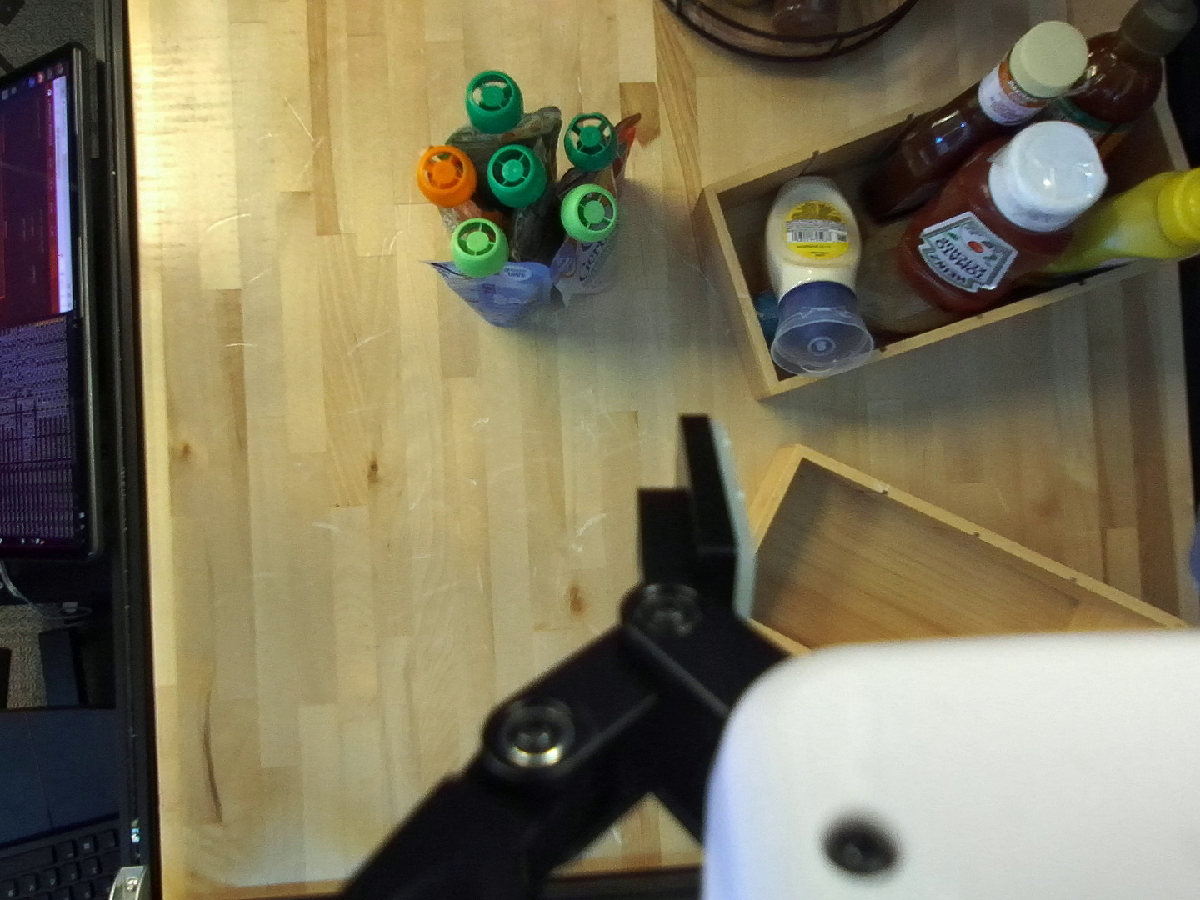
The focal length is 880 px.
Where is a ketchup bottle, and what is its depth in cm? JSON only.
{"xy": [990, 232], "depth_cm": 49.5}
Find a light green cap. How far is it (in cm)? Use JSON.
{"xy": [478, 242], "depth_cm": 49.0}
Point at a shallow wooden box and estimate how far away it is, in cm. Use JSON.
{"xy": [734, 201], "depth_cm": 60.7}
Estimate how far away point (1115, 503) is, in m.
0.648
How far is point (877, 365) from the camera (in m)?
0.645
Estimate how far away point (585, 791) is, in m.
0.096
